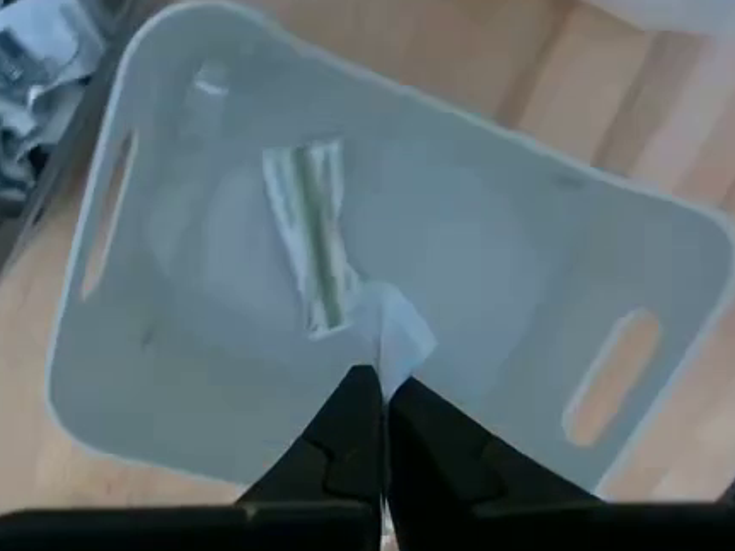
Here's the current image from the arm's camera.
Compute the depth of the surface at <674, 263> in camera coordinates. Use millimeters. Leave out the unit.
264
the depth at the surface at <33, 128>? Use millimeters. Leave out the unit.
188
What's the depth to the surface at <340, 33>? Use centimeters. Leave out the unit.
20.6
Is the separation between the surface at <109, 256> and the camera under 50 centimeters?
Yes
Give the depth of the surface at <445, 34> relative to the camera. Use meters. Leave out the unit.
0.213
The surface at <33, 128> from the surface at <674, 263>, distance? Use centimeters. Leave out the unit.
27.5
